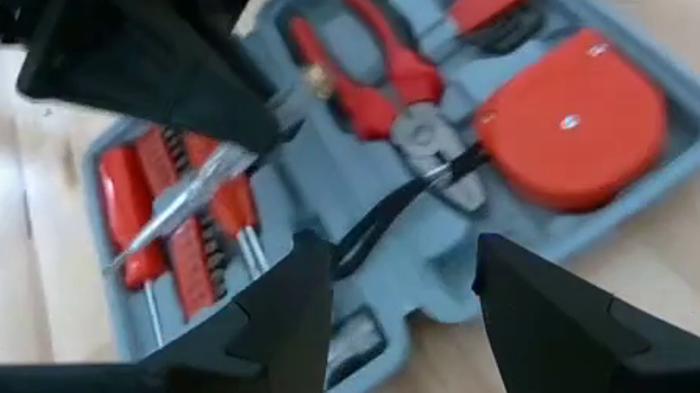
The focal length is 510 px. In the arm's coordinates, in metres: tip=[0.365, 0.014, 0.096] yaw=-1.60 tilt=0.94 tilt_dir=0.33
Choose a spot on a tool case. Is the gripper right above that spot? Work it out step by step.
Tool case: at (678, 124)
Where the gripper would land: (504, 337)
Gap right in the image ~ 0.071 m
Gap up in the image ~ 0.064 m
Image right, in the arm's axes = (cos(yaw), sin(yaw)) = (cos(-1.60), sin(-1.60)) = (-0.029, -1.000)
Image up, in the arm's axes = (-sin(yaw), cos(yaw)) = (1.000, -0.029)
Move = gap right * image right + gap up * image up = 0.071 * (-0.029, -1.000) + 0.064 * (1.000, -0.029) = (0.062, -0.073) m
Goal = tip + move = (0.365, 0.014) + (0.062, -0.073) = (0.427, -0.059) m
Distance to move = sqrt(0.062**2 + (-0.073)**2) = 0.096 m
Lined up (within 0.02 m)? 0.096 >= 0.02, so no
